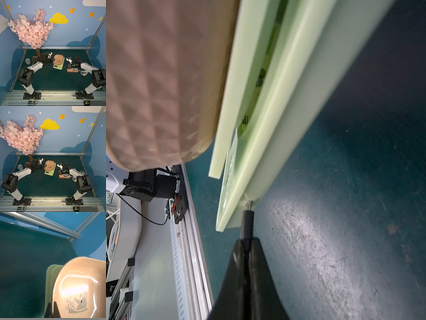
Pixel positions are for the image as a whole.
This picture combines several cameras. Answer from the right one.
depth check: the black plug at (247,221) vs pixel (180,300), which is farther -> pixel (180,300)
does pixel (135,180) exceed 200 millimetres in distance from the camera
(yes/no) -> Yes
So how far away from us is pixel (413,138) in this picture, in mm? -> Approximately 169 millimetres.
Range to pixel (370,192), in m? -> Depth: 0.183 metres.
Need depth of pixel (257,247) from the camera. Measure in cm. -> Roughly 8.8 centimetres from the viewpoint.
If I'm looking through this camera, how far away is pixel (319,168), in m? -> Depth: 0.222 metres.
